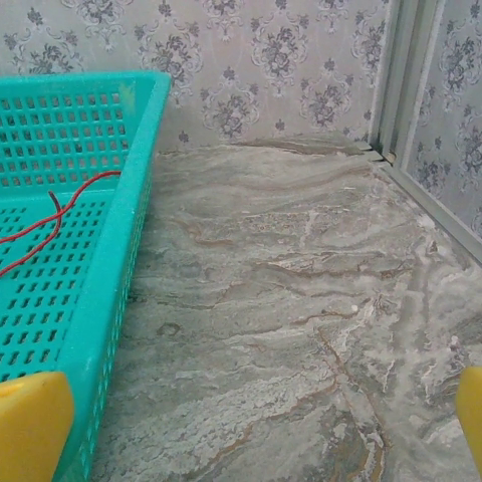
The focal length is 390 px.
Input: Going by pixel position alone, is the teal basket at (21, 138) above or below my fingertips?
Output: above
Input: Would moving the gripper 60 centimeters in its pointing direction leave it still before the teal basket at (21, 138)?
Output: no
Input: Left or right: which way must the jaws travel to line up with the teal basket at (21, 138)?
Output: left
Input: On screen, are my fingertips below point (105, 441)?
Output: no
